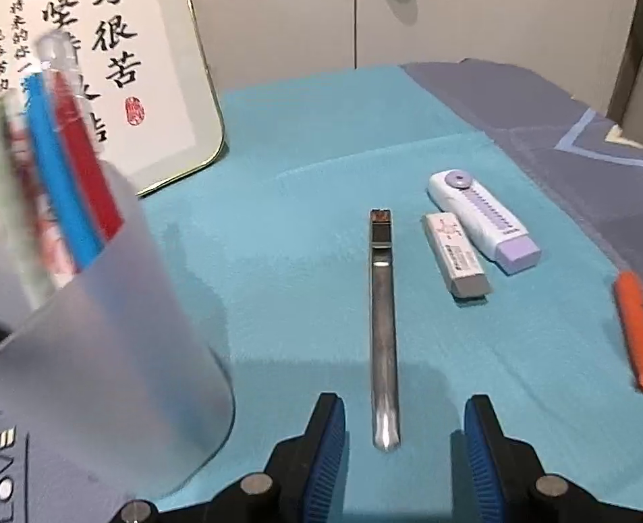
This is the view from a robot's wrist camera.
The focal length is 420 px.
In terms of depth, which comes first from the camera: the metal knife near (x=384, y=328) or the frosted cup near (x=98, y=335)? It looks like the frosted cup is nearer.
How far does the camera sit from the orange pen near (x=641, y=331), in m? Estimated at 0.140 meters.
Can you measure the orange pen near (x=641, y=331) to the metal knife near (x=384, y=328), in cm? Around 11.7 centimeters.
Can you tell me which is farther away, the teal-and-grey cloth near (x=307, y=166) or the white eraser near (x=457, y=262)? I'd go with the teal-and-grey cloth.
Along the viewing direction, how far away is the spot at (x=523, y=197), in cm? It's about 22.7 centimeters away.
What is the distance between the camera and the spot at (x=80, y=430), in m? Its depth is about 0.090 meters.
